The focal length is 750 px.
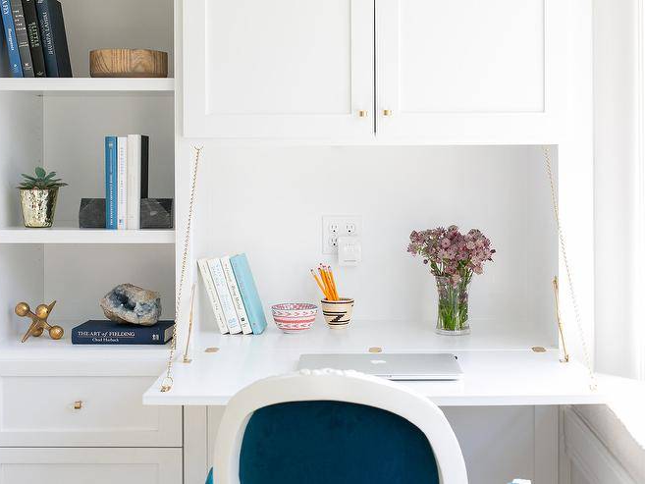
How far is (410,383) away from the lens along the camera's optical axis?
162cm

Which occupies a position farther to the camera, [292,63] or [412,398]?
[292,63]

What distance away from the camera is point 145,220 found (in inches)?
77.4

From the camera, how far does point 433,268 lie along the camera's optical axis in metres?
2.09

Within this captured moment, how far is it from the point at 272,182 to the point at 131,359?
2.27 ft

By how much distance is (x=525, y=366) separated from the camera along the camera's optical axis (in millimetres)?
1759

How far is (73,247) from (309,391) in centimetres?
137

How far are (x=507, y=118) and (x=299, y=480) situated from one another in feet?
3.50

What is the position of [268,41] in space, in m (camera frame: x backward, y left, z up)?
(-1.85, 0.13, 0.50)

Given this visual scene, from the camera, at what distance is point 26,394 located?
73.6 inches

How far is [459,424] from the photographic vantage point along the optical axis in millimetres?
2034

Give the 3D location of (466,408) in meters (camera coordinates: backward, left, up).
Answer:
(-2.04, -0.39, -0.45)

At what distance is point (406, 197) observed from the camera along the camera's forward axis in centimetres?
226

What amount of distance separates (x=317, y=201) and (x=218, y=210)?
0.98 ft

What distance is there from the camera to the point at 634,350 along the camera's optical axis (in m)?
1.88

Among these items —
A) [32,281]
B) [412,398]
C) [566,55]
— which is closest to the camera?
[412,398]

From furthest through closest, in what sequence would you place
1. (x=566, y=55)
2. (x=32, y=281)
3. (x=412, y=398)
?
1. (x=32, y=281)
2. (x=566, y=55)
3. (x=412, y=398)

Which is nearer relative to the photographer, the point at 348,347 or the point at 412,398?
the point at 412,398

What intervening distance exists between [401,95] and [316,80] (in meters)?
0.21

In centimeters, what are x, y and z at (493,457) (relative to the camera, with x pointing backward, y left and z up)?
(-201, -46, -58)

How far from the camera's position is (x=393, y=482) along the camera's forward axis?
119 cm

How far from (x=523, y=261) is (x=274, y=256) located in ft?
2.46

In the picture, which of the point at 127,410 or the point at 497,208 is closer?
the point at 127,410
